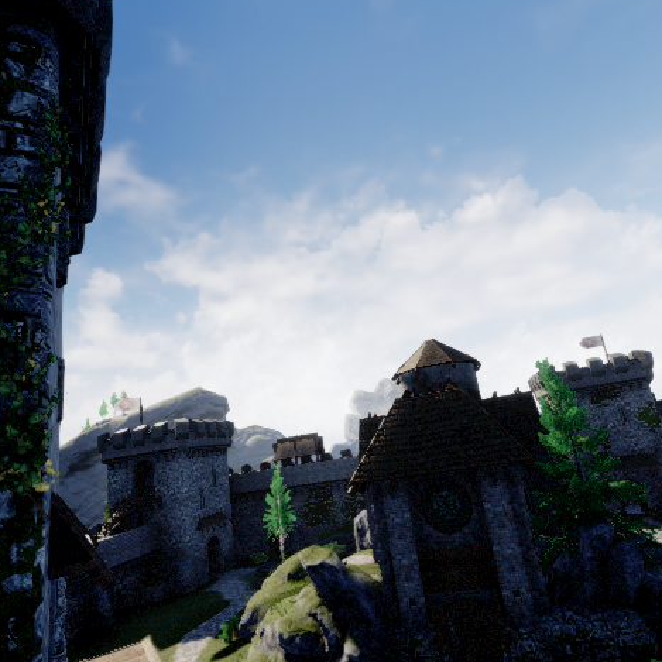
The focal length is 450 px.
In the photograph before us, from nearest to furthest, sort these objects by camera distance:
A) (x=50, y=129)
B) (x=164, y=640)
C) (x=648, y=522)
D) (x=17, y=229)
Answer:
(x=17, y=229) → (x=50, y=129) → (x=164, y=640) → (x=648, y=522)

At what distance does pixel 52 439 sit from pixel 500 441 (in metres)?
14.9

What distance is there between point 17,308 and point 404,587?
644 inches

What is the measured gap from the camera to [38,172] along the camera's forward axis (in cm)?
743

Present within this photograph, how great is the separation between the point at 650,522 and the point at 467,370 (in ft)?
101

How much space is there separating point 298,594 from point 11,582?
19.5 meters

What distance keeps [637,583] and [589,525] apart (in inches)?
128

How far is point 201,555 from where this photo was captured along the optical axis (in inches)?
1990

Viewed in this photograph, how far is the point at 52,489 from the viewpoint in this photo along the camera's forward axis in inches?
363

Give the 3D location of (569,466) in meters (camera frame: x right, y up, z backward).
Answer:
(10.07, -5.70, -18.60)

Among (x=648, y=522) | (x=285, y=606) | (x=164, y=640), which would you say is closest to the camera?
(x=285, y=606)

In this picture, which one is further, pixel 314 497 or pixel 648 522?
pixel 314 497

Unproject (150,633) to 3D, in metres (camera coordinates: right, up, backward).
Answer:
(-13.98, -23.62, -36.44)

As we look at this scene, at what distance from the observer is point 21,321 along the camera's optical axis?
6697 millimetres

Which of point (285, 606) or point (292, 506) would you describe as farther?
point (292, 506)

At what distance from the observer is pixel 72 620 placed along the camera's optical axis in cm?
3863

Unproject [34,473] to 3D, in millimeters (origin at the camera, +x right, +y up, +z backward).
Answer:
(-3930, -1902, -6259)

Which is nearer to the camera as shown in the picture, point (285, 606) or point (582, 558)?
point (582, 558)

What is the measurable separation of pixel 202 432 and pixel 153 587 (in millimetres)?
15791

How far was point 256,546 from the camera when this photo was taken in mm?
60783

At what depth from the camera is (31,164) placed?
24.2 feet

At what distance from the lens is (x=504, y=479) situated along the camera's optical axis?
55.8 feet

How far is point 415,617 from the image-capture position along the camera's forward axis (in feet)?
55.6
